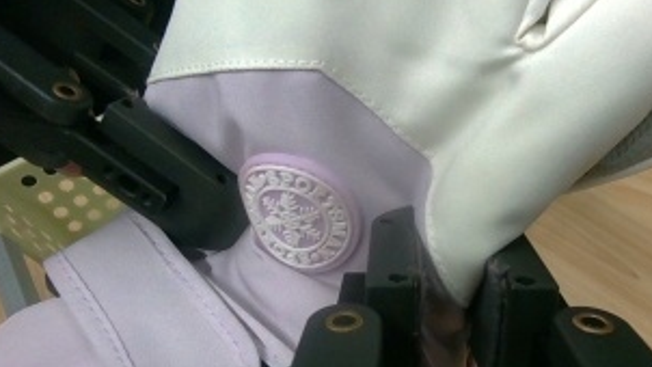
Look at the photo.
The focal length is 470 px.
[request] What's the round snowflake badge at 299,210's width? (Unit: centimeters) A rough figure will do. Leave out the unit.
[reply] 3
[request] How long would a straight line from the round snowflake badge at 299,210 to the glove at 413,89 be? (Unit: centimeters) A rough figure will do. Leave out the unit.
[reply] 3
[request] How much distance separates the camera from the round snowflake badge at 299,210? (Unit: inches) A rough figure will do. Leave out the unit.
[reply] 4
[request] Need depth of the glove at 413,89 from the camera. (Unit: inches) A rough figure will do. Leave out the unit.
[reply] 3
